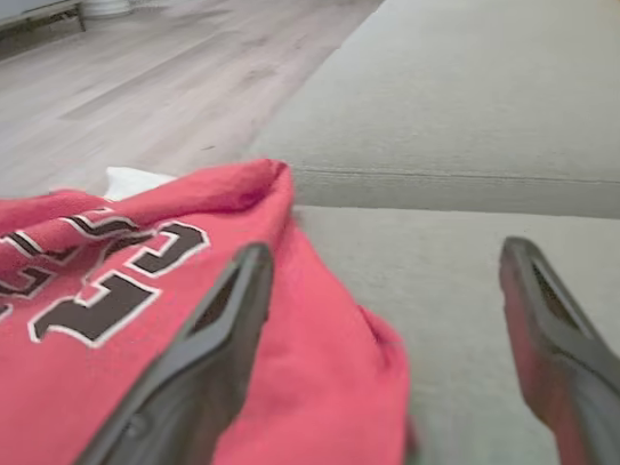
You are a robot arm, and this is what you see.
- depth order the spot at pixel (363, 56) vs the spot at pixel (10, 117) - farther: the spot at pixel (10, 117)
- nearer of the spot at pixel (29, 99) and the spot at pixel (448, 360): the spot at pixel (448, 360)
- the spot at pixel (359, 6) compared to the spot at pixel (373, 34), nearer: the spot at pixel (373, 34)
- the spot at pixel (201, 39) depth value: 2.56 m
